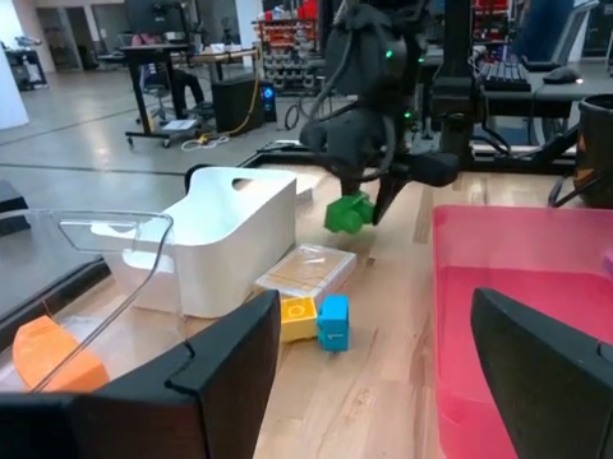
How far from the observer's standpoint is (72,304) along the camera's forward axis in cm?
42.6

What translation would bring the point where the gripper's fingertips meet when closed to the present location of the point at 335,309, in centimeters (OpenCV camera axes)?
(0.4, 4.4, 22.1)

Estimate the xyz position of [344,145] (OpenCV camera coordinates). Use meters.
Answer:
(0.038, -0.083, 0.412)

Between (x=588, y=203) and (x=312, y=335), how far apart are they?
1.381 feet

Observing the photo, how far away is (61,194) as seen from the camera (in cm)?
320.3

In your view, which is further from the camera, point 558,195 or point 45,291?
point 558,195

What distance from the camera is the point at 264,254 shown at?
0.420m

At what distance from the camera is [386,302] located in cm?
38.4

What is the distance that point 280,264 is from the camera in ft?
1.394

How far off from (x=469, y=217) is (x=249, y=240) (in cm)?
21.9

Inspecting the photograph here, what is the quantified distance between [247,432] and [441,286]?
1.141ft

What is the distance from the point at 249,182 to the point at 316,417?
0.325 m

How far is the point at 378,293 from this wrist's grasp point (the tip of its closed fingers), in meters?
0.298

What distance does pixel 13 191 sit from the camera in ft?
9.301

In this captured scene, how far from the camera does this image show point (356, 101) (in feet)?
1.350

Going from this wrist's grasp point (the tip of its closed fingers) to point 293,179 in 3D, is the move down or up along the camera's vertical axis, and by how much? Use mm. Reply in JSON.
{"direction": "up", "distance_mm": 77}

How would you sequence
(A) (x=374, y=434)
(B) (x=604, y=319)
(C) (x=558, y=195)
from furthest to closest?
(C) (x=558, y=195), (B) (x=604, y=319), (A) (x=374, y=434)

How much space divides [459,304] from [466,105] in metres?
0.400

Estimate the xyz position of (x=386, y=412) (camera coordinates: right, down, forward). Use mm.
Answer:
(54, 124, 274)

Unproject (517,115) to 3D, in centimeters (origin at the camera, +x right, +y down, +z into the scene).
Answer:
(54.9, -29.7, 103.1)

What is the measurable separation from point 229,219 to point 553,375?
494 mm

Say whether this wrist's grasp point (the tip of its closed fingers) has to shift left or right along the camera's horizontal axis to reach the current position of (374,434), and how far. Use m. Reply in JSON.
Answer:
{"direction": "right", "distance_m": 0.025}

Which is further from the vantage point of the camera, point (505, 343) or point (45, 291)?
point (45, 291)

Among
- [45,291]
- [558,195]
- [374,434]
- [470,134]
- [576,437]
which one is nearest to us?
[576,437]

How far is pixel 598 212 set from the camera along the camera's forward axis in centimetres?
37.3

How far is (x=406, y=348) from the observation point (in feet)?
1.074
